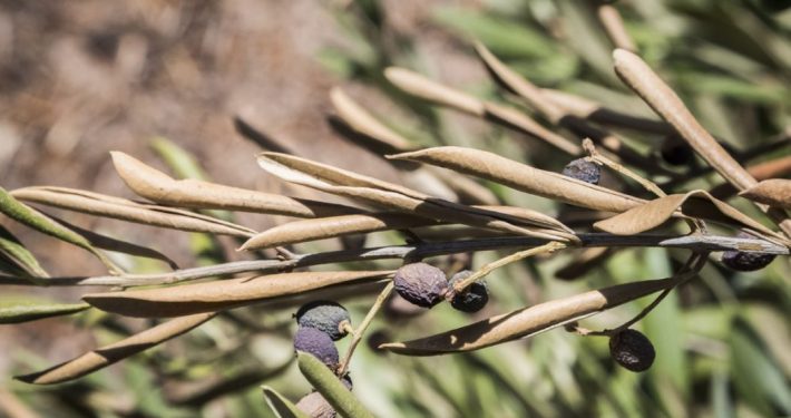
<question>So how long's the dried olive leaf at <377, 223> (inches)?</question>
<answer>Approx. 2.7 inches</answer>
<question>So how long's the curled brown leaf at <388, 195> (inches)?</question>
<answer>Approx. 2.7 inches</answer>
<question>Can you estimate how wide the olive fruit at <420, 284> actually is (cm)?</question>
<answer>Approx. 1.1 centimeters</answer>
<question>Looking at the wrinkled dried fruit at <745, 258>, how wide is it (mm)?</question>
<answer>Approx. 8 millimeters</answer>
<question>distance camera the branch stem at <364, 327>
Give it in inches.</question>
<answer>Approx. 11.5 inches</answer>
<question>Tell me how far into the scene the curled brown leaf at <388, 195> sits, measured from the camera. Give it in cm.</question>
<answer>Approx. 29.8 centimeters</answer>
